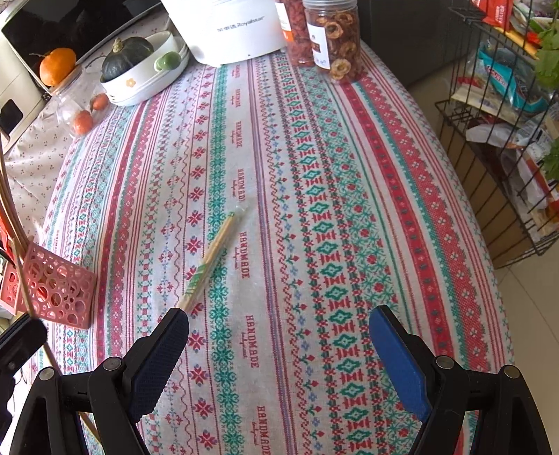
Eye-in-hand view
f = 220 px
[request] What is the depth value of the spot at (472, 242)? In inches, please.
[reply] 6.5 inches.
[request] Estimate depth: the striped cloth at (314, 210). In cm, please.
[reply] 21.4 centimetres.
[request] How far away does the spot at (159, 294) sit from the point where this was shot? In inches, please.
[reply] 8.5 inches.
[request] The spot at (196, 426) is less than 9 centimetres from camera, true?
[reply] No.
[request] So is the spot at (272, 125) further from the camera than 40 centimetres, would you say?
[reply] No.
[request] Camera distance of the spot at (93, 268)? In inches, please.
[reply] 9.8 inches.
